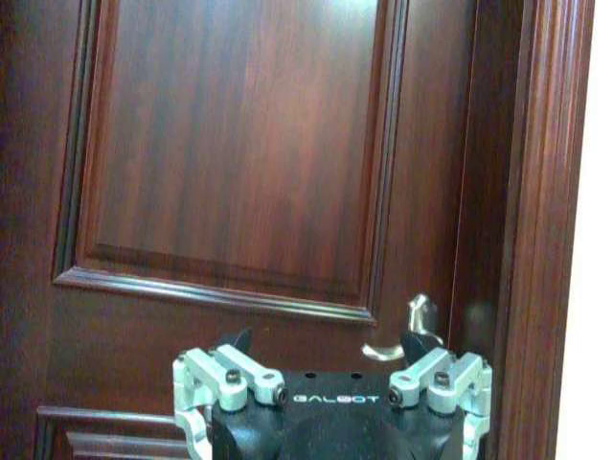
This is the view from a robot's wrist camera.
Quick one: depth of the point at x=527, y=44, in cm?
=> Approximately 39.4 cm.
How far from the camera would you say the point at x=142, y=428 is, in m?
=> Its depth is about 0.423 m.
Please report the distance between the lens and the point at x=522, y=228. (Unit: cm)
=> Somewhere near 38.3 cm.
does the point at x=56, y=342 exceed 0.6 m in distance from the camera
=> No.
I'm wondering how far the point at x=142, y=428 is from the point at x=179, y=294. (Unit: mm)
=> About 146 mm apart.
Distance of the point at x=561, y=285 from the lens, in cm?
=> About 37.3 cm.
